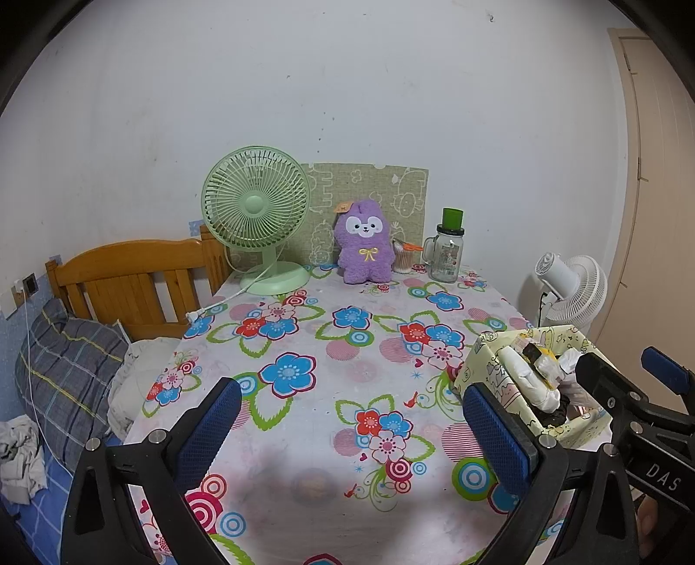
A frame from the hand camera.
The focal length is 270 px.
Does the purple plush located at column 360, row 232 stretch wider than 9 centimetres? Return JSON.
=> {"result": true}
Give me the range from the camera to the green cap located at column 452, row 218. Measure in centimeters. Return JSON.
=> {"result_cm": 59.8}
i need the depth for the purple plush located at column 360, row 232
Measure in centimeters. Return JSON.
=> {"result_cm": 62.9}
